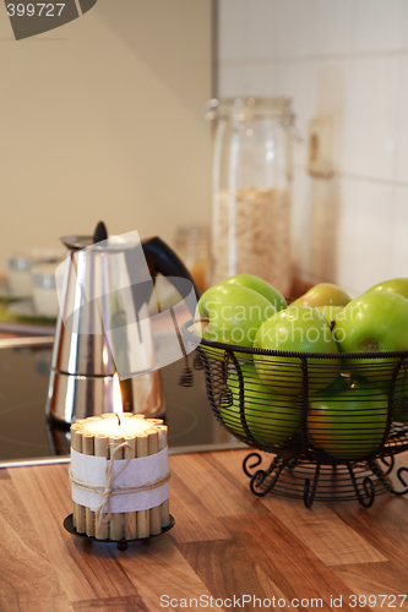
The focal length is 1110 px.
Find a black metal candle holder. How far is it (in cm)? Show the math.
Location: (117, 542)
Edge pixels: (64, 528), (173, 526)
Size in the image = √((173 - 64)² + (528 - 526)²) = 109 px
Physical size ≈ 8.4 cm
Depth = focal length · physical size / size in the image = 1110 · 8.4 / 109 = 85.5 cm
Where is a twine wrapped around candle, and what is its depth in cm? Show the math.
Location: (113, 490)
Edge pixels: (86, 490), (169, 473)
Size in the image = √((169 - 86)² + (490 - 473)²) = 85 px
Physical size ≈ 6.4 cm
Depth = focal length · physical size / size in the image = 1110 · 6.4 / 85 = 83.6 cm
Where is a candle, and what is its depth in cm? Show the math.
Location: (119, 474)
Edge pixels: (115, 375), (121, 537)
Size in the image = √((121 - 115)² + (537 - 375)²) = 162 px
Physical size ≈ 12.4 cm
Depth = focal length · physical size / size in the image = 1110 · 12.4 / 162 = 85.0 cm
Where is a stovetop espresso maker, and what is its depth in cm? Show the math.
Location: (117, 323)
Edge pixels: (92, 414), (136, 233)
Size in the image = √((136 - 92)² + (414 - 233)²) = 186 px
Physical size ≈ 19.3 cm
Depth = focal length · physical size / size in the image = 1110 · 19.3 / 186 = 115.2 cm
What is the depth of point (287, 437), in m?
0.92
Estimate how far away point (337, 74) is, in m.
1.64
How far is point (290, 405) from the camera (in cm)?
90.7
